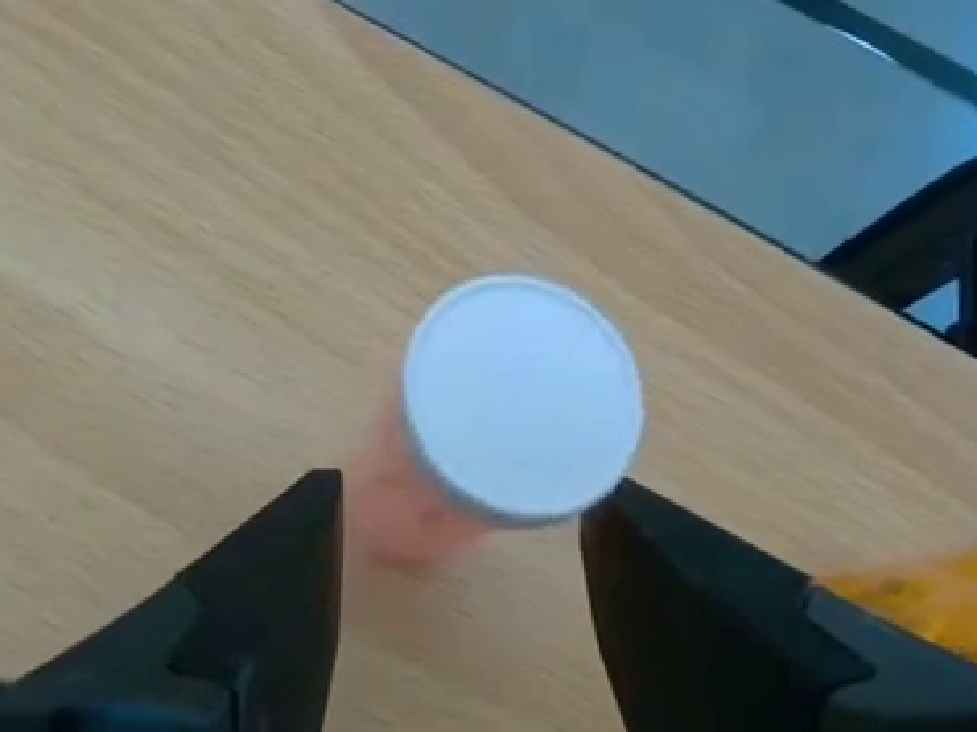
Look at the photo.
[request] Find how much the pink-bodied bottle at [503, 442] is above or below the end effector axis, per the wrist camera. A rough figure will do. Tell me briefly.
[reply] 0.02 m up in the tool frame.
